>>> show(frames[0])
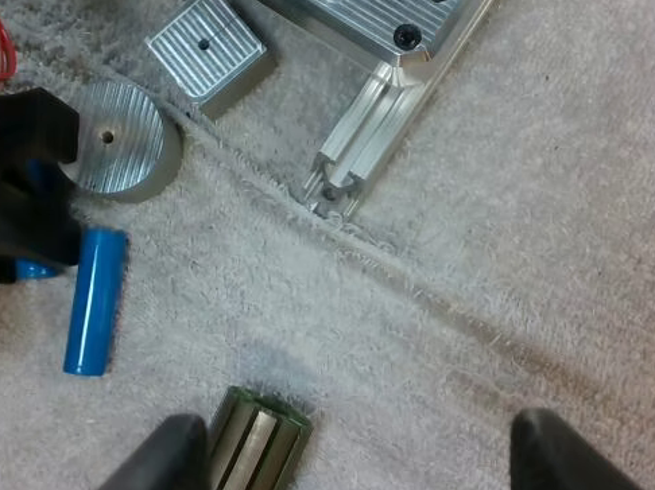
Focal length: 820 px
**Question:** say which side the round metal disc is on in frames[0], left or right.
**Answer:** left

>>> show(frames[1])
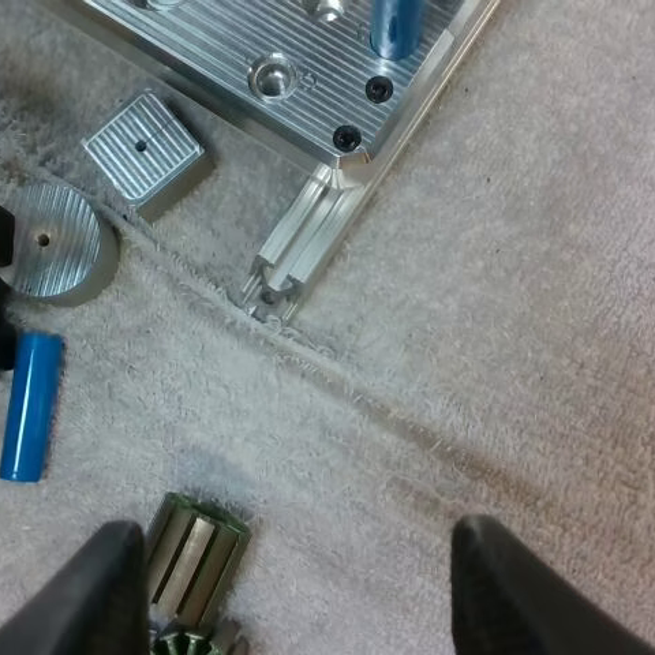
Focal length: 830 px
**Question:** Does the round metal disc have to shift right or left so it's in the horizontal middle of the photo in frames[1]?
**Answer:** right

